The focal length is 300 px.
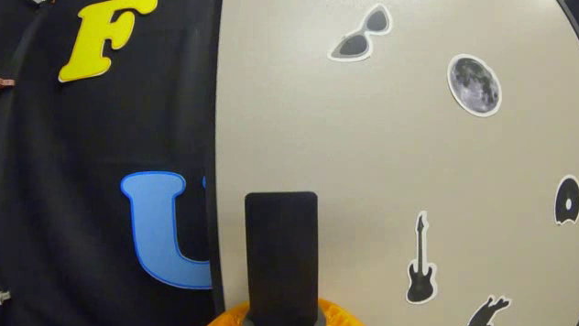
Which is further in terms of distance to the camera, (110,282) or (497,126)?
(110,282)

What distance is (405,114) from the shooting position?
0.157m

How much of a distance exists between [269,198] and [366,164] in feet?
0.198

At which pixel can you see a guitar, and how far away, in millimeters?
[420, 261], 147 millimeters

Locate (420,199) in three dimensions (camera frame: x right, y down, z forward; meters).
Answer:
(0.073, 0.023, 0.152)

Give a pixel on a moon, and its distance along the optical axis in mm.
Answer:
(475,85), 156 mm

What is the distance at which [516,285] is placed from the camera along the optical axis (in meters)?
0.141

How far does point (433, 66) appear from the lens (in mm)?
159

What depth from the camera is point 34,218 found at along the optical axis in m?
0.569

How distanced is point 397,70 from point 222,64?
10.5cm

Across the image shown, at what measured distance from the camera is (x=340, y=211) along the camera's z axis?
153 millimetres

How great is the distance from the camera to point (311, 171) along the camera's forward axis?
0.511ft

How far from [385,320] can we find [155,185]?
0.582 meters

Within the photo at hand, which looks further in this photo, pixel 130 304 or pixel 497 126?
pixel 130 304

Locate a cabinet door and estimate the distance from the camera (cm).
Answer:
(409,134), 15.6 cm

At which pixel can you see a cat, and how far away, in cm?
[479, 320], 14.1 cm

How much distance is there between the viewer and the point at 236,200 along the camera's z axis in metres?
0.154

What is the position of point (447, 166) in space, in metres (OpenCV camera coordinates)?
(0.091, 0.002, 0.153)

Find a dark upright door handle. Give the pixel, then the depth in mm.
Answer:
(282,253), 122 mm

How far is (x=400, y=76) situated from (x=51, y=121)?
844 millimetres

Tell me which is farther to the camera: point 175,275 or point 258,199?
point 175,275

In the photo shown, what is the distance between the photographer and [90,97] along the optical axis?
61.8 centimetres
